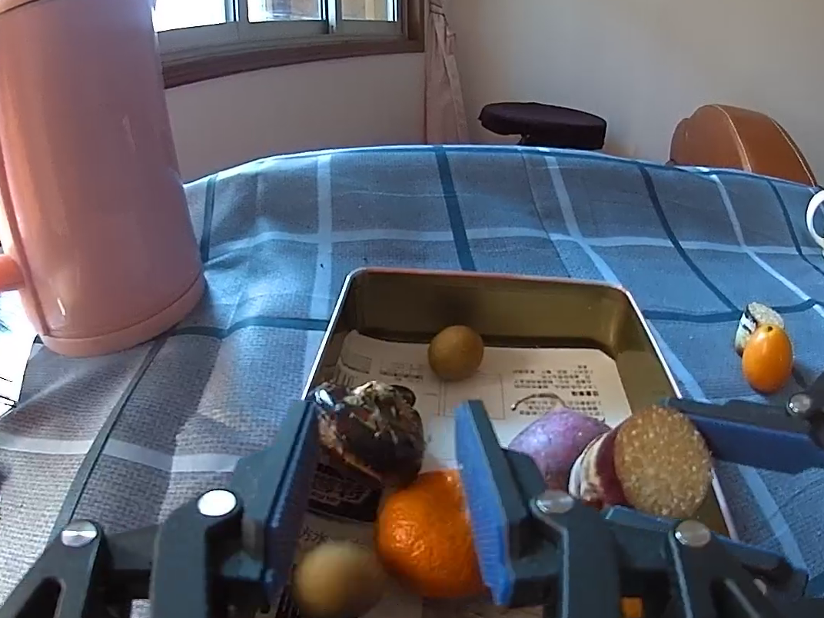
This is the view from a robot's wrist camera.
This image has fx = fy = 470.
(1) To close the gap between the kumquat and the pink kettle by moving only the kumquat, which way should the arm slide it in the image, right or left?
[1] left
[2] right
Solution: 1
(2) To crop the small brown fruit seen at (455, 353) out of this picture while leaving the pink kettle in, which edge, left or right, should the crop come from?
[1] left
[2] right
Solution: 2
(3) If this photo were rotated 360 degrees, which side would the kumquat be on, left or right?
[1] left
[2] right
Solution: 2
